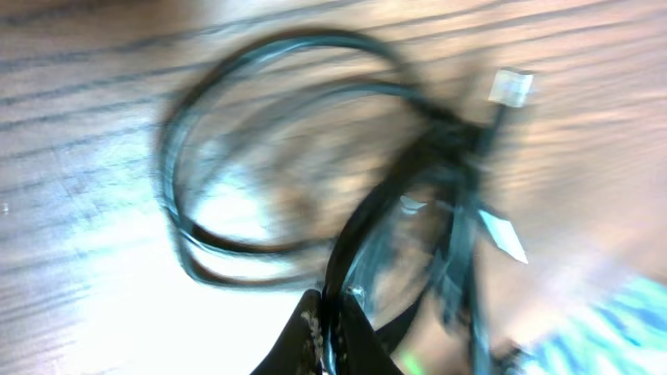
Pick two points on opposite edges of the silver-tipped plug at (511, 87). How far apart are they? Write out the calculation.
Real span: about 1.6 cm
Opposite edges: (506, 104), (516, 71)
Span in the image = sqrt((516 - 506)^2 + (104 - 71)^2) = 34 px
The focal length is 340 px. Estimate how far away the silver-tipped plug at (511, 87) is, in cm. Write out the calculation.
Depth = focal length * real span / span in the image = 340 * 1.6 / 34 = 16.0 cm
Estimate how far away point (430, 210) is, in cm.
18.9
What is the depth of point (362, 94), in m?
0.13
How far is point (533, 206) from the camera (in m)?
0.25
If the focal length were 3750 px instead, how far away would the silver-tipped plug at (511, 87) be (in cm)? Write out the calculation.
Depth = focal length * real span / span in the image = 3750 * 1.6 / 34 = 176.5 cm
